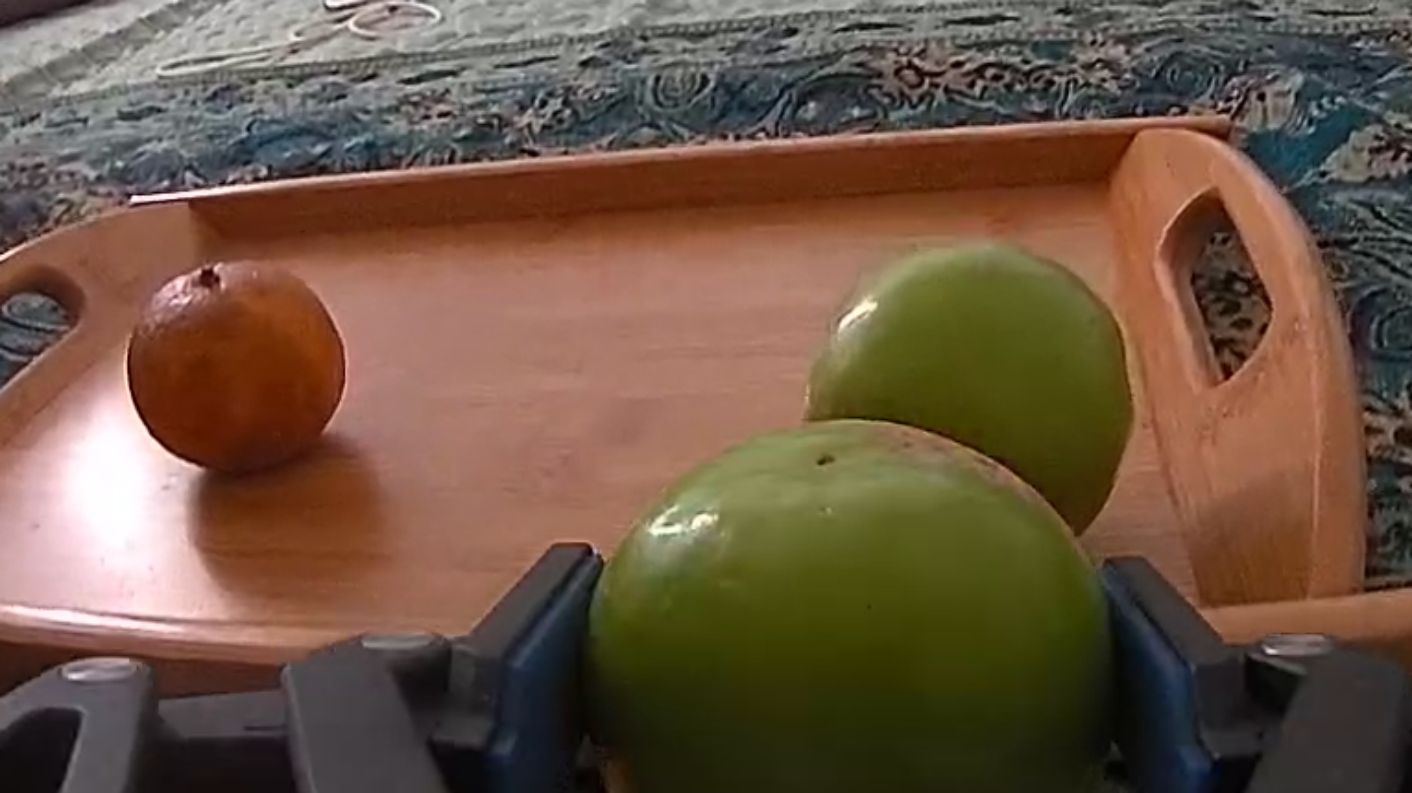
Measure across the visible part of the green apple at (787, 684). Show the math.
Real span ≈ 4.5 cm
Opposite edges: (586, 684), (1110, 684)
Span in the image = 1110 - 586 = 524 px
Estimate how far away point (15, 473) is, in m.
0.307
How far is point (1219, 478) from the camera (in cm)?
24.8
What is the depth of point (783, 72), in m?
0.601
